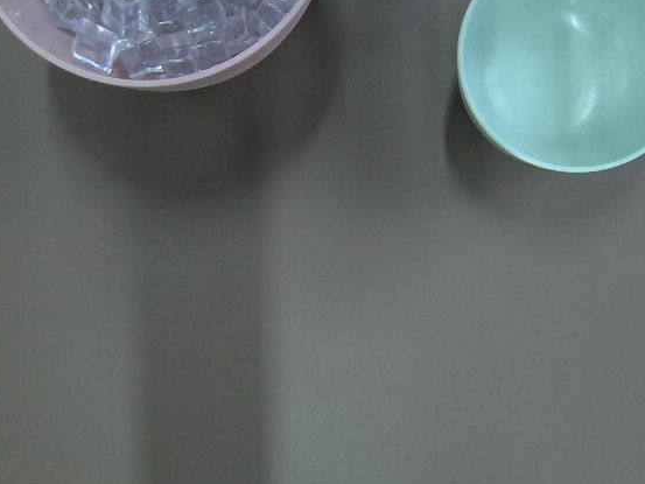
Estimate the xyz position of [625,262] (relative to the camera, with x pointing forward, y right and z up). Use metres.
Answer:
(0.361, 0.201, -0.014)

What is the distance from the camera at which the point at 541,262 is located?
14.27 inches

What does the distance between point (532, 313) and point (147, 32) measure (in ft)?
0.99

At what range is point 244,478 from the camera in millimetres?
369

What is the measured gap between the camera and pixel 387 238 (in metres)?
0.36

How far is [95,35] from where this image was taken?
31.0 centimetres

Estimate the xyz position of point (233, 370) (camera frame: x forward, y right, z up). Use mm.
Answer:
(368, -61, -88)

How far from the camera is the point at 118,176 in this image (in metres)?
0.37

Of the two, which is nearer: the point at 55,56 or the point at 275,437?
the point at 55,56

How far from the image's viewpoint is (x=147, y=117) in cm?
36.6

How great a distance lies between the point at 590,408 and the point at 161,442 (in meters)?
0.29

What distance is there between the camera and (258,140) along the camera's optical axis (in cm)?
36.5

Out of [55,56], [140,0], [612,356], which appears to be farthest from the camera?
[612,356]

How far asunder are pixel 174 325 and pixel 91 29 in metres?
0.19

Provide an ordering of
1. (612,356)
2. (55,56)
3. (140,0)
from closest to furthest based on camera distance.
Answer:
(55,56)
(140,0)
(612,356)

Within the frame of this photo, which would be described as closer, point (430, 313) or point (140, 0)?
point (140, 0)

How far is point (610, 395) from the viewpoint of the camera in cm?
36.3

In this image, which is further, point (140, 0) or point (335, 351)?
point (335, 351)

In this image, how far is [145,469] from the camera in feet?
1.22

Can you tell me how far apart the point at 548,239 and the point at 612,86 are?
0.343ft

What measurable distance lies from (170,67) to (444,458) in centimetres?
30.8

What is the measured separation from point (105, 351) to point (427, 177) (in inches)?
9.85

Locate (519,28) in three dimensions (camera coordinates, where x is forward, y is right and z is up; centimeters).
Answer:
(35.1, 12.8, 13.9)
